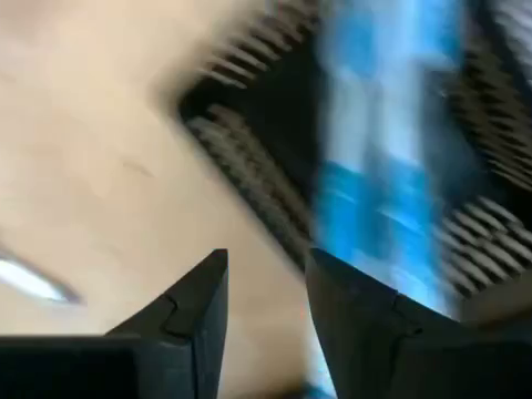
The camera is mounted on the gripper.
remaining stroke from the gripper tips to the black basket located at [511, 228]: 0.059 m
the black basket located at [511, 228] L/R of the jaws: right
